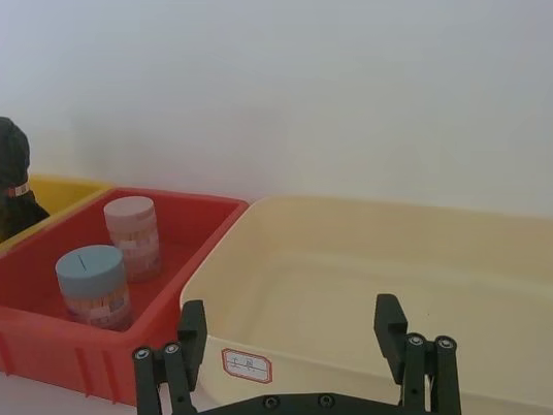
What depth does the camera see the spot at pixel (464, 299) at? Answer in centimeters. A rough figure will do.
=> 40 cm
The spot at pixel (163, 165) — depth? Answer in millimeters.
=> 491 mm
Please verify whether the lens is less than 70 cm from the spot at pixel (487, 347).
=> yes
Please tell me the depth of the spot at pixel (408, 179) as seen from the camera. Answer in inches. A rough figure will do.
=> 17 in
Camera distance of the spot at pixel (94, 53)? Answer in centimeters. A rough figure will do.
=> 46 cm
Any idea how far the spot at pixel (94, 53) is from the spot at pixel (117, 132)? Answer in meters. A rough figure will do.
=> 0.09 m
